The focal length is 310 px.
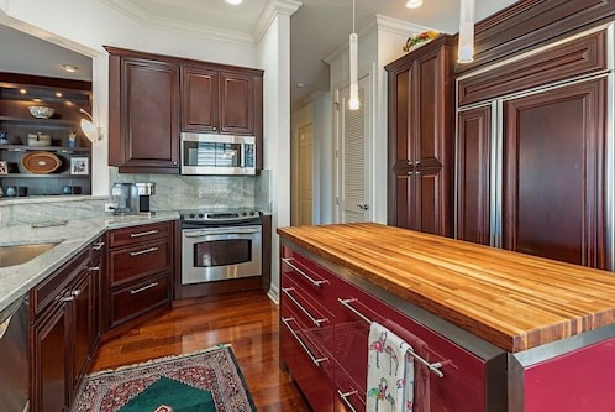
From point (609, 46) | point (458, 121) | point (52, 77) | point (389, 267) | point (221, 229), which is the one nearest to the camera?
point (389, 267)

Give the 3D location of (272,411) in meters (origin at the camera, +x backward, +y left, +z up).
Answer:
(-1.75, 0.19, -1.08)

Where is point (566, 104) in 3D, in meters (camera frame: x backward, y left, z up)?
(-1.88, -1.57, 0.62)

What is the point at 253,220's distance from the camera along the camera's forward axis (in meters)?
3.28

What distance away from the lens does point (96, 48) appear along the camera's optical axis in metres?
2.92

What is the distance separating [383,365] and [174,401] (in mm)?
1385

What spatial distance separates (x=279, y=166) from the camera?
10.6ft

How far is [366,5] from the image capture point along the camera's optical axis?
3066mm

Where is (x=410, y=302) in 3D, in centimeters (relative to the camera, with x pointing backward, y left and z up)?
(-93, -30, -27)

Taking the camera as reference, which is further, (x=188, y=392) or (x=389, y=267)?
(x=188, y=392)

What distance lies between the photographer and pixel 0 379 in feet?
3.41

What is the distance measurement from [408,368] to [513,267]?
1.81ft

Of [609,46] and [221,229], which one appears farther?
[221,229]

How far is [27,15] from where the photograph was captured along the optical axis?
2399 millimetres

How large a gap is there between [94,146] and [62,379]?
230cm

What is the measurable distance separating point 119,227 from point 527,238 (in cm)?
302

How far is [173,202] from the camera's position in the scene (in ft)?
11.9

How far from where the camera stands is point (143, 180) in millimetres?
3466

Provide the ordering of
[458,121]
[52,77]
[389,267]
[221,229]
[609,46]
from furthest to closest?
[52,77]
[221,229]
[458,121]
[609,46]
[389,267]

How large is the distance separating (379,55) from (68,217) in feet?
11.4

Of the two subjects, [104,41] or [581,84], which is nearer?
[581,84]

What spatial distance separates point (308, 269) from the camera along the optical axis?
5.31ft

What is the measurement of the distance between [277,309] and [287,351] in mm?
1048
